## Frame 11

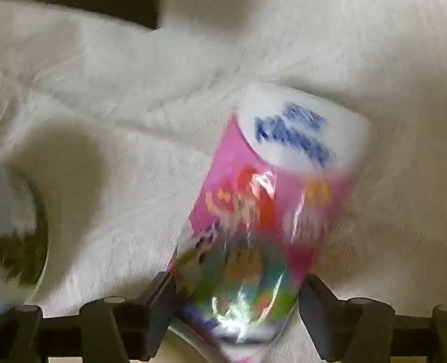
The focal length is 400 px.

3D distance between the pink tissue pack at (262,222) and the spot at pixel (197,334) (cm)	4.9
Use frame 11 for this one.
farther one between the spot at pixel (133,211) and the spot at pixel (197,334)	spot at pixel (133,211)
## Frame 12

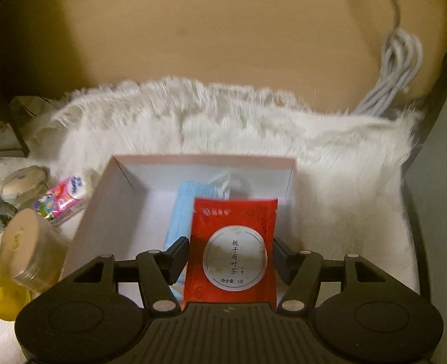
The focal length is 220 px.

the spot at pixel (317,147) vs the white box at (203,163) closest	white box at (203,163)
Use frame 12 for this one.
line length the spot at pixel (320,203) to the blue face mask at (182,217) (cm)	15.2
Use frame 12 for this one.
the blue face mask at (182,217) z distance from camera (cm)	18.0
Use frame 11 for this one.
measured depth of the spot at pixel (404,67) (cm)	16.8
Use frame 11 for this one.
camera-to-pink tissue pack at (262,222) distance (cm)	14.4
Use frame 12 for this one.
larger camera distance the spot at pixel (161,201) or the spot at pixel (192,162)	spot at pixel (161,201)
